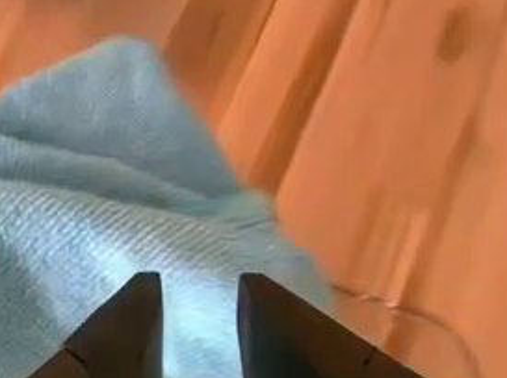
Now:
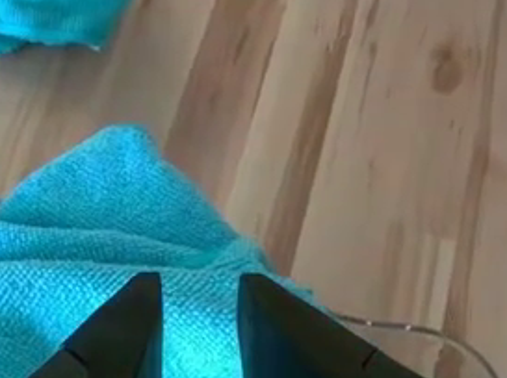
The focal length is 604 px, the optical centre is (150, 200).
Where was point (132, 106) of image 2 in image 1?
[127, 14]
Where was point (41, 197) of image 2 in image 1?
[33, 108]
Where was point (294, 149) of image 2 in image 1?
[290, 92]
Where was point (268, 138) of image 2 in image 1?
[265, 76]
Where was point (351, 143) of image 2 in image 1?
[348, 97]
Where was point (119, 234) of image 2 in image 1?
[119, 165]
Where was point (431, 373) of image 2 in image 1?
[382, 340]
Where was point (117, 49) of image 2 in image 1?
out of view
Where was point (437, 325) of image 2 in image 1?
[396, 294]
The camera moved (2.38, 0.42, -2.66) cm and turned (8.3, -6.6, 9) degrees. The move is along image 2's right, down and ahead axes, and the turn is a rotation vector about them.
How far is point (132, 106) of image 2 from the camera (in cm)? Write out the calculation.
Match in image 1: (127, 14)
Lens distortion: small
With the camera's turn undone = (127, 14) rotated by (-8.3, 6.6, -9) degrees = (175, 106)
Parallax in x = 175 - 132 = 43 px
Pixels from centre = 175 - 150 = 25 px
Depth = (focal length * move right - pixels from centre * move ahead) / parallax = (604 * 2.38 - 25 * (-2.66)) / 43 = (1437.52 - (-66.5)) / 43 = 1504.02 / 43 = 35.0 cm
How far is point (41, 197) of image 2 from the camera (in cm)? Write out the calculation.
Match in image 1: (33, 108)
Lens distortion: small
With the camera's turn undone = (33, 108) rotated by (-8.3, 6.6, -9) degrees = (99, 210)
Parallax in x = 99 - 41 = 58 px
Pixels from centre = 99 - 150 = -51 px
Depth = (focal length * move right - pixels from centre * move ahead) / parallax = (604 * 2.38 - (-51) * (-2.66)) / 58 = (1437.52 - 135.66) / 58 = 1301.86 / 58 = 22.4 cm
